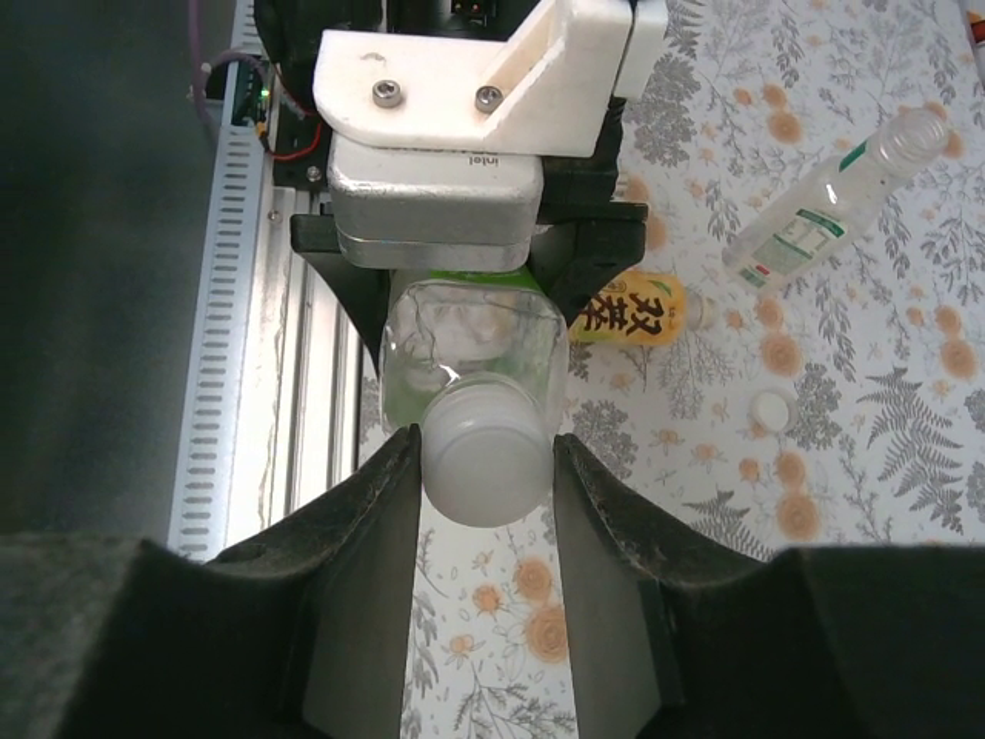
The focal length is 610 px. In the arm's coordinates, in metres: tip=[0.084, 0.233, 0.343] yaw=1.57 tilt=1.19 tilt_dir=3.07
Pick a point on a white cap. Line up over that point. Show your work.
White cap: pixel (485, 462)
Where the gripper would land: (488, 444)
Error right in the image ~ -0.003 m
Error up in the image ~ -0.006 m
Image right, in the arm's axes = (cos(yaw), sin(yaw)) = (cos(1.57), sin(1.57)) = (0.001, 1.000)
Image up, in the arm's axes = (-sin(yaw), cos(yaw)) = (-1.000, 0.001)
Move = error right * image right + error up * image up = -0.003 * (0.001, 1.000) + (-0.006) * (-1.000, 0.001) = (0.006, -0.003) m
New position = tip + move = (0.084, 0.233) + (0.006, -0.003) = (0.090, 0.230) m
Length of the move = sqrt(0.006**2 + (-0.003)**2) = 0.007 m
Lined up to begin with (within 0.02 m)? 0.007 < 0.02, so yes
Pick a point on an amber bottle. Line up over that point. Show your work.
Amber bottle: pixel (628, 316)
Where the gripper would land: (488, 444)
Error right in the image ~ 0.158 m
Error up in the image ~ 0.160 m
Image right, in the arm's axes = (cos(yaw), sin(yaw)) = (cos(1.57), sin(1.57)) = (0.001, 1.000)
Image up, in the arm's axes = (-sin(yaw), cos(yaw)) = (-1.000, 0.001)
Move = error right * image right + error up * image up = 0.158 * (0.001, 1.000) + 0.160 * (-1.000, 0.001) = (-0.160, 0.158) m
New position = tip + move = (0.084, 0.233) + (-0.160, 0.158) = (-0.076, 0.391) m
Length of the move = sqrt((-0.160)**2 + 0.158**2) = 0.225 m
Lined up to begin with (within 0.02 m)? 0.225 >= 0.02, so no
